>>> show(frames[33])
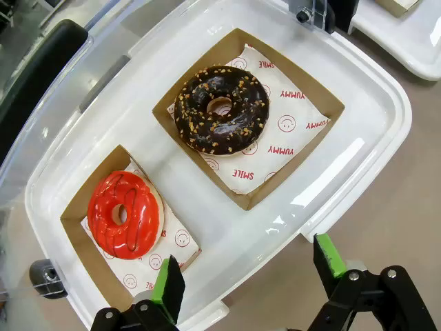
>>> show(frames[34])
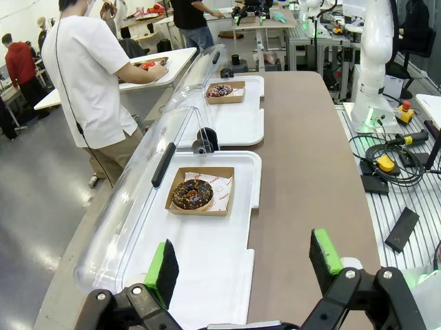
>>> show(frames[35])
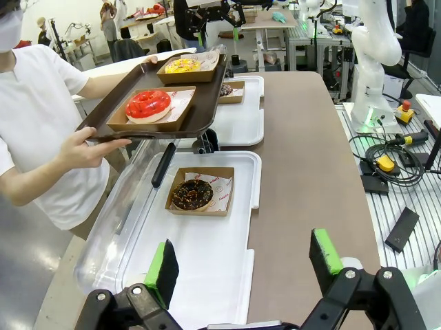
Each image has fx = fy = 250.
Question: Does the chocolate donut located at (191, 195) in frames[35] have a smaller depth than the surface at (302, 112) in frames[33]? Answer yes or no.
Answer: No

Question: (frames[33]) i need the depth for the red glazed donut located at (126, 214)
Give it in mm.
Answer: 244 millimetres

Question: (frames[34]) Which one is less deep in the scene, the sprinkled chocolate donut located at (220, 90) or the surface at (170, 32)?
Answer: The sprinkled chocolate donut located at (220, 90)

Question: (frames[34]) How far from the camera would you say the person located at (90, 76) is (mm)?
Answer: 820 millimetres

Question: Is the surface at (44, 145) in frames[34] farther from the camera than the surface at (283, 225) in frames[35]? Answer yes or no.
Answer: Yes

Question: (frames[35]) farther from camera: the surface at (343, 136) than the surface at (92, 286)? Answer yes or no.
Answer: Yes

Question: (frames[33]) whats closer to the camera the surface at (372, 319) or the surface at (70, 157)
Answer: The surface at (372, 319)

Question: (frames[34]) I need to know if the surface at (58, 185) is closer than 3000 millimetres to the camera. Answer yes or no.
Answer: Yes

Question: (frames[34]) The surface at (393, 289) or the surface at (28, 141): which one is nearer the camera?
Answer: The surface at (393, 289)

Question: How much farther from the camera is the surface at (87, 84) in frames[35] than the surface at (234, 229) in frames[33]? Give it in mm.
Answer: 441 millimetres

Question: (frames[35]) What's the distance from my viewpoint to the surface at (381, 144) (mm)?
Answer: 803 millimetres

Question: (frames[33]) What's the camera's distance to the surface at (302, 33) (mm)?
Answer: 231 millimetres

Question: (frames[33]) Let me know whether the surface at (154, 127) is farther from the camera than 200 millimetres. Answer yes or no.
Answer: Yes

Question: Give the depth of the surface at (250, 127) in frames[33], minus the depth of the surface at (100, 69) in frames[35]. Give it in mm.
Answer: -1406 millimetres

